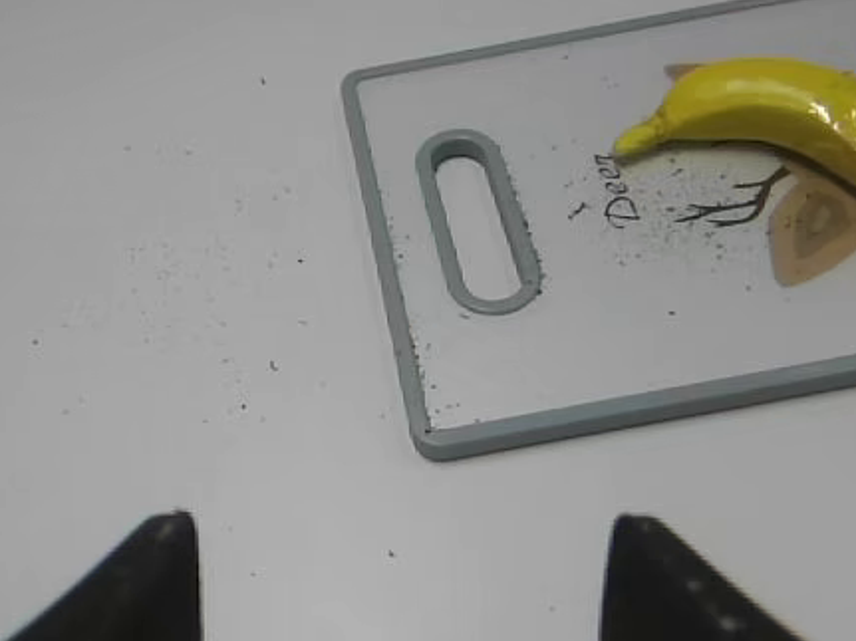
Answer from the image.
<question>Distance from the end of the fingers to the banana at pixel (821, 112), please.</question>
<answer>36.1 cm.</answer>
